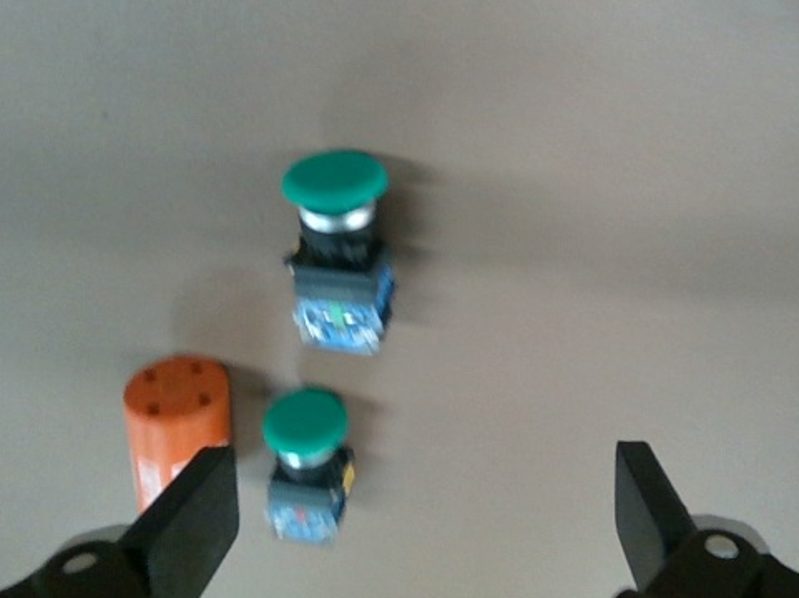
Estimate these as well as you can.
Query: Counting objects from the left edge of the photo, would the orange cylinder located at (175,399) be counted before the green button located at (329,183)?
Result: yes
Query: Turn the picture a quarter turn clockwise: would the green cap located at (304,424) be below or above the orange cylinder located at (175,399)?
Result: below
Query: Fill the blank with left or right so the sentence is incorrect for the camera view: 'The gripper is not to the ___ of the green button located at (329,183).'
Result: right
